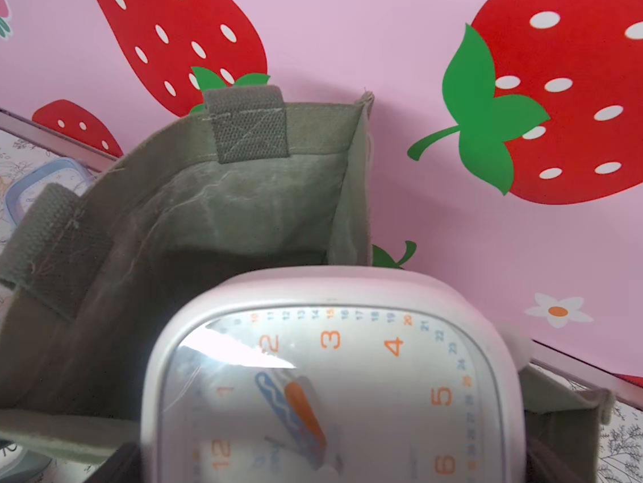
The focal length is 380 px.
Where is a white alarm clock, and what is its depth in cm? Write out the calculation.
Location: (332, 407)
Edges: (141, 432), (523, 432)
Apparent span = 523 − 141 = 382 px
Physical span ≈ 8.3 cm
Depth = focal length × physical span ÷ apparent span = 380 × 8.3 ÷ 382 = 8.3 cm
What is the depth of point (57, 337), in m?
0.152
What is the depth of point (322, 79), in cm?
31.7
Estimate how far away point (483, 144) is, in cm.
30.4
